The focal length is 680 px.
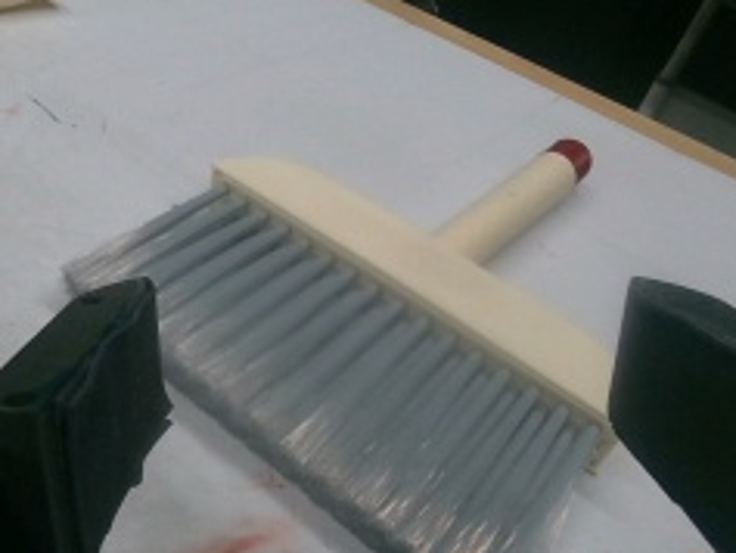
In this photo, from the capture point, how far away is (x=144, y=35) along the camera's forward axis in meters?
0.359

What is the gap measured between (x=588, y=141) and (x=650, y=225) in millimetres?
82

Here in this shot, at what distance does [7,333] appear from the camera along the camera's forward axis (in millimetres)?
184

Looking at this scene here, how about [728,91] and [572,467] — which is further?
[728,91]

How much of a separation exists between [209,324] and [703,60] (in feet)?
5.403

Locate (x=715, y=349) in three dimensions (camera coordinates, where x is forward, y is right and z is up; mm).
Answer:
(80, 40, -9)

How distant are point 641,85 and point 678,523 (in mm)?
1657

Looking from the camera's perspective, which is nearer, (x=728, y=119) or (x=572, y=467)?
(x=572, y=467)

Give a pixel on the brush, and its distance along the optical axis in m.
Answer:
[408,318], 0.212 m

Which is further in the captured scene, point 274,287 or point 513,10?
point 513,10

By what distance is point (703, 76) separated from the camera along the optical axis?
5.135 feet

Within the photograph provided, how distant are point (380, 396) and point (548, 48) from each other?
6.066 ft

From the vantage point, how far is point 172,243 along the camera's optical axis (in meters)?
0.210

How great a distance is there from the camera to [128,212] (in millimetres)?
241

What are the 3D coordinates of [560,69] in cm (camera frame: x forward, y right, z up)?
(183.9, 50.7, 54.7)

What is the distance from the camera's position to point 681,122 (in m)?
1.629

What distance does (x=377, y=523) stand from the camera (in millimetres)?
160

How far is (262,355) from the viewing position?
0.190 m
